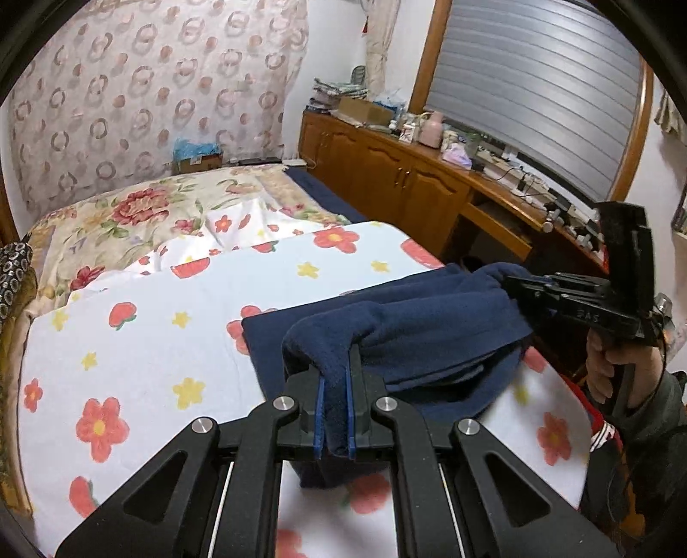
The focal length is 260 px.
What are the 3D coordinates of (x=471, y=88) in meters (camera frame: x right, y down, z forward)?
(0.833, -1.236, 1.127)

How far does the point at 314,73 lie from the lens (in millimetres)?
1519

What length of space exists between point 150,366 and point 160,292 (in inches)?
3.28

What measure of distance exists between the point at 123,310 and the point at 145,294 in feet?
0.097

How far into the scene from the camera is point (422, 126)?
131.5 cm

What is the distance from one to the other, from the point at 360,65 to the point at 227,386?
2361 mm

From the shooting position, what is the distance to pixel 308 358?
107 mm

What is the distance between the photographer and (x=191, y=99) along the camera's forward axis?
120.1cm

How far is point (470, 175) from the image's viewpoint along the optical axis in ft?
3.492

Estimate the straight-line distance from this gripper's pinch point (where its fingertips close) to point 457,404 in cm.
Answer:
10.2

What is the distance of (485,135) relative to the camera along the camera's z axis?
1.215 m

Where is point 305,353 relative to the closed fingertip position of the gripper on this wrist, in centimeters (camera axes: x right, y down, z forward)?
(-1.3, -0.8, -2.2)

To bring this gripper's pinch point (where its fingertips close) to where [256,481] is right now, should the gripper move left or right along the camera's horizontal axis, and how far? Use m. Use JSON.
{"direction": "left", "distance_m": 0.018}

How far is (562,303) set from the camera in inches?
6.43

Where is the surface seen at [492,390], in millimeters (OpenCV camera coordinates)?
(116, 77, 163)

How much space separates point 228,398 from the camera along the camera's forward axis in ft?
0.555

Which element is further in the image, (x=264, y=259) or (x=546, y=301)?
(x=264, y=259)

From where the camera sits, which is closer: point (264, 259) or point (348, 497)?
point (348, 497)

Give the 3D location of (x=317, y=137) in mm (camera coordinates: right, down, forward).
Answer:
(-141, -1115, 1731)

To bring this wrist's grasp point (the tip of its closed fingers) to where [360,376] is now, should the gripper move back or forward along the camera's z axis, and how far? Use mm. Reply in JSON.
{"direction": "back", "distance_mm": 42}

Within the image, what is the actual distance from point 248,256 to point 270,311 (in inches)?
3.35

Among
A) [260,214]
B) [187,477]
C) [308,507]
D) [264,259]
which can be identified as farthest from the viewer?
[260,214]

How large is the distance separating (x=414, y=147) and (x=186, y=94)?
4.856 ft

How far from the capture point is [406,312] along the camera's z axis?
134mm

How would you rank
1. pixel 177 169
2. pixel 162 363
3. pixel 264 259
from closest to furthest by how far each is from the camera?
pixel 162 363 < pixel 264 259 < pixel 177 169

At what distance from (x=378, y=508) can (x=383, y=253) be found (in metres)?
0.293
